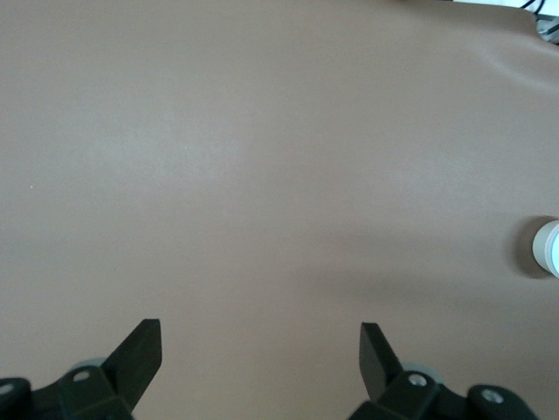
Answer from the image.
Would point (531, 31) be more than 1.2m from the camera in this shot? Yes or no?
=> no
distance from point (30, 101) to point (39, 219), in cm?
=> As the crow flies, point (30, 101) to point (39, 219) is 20.9cm.
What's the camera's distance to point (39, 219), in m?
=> The depth of point (39, 219) is 0.605m.
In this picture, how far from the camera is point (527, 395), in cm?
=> The camera sees point (527, 395) at a depth of 64.5cm.
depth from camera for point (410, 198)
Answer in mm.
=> The estimated depth of point (410, 198) from the camera is 619mm.
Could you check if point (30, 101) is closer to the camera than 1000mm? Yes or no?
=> yes
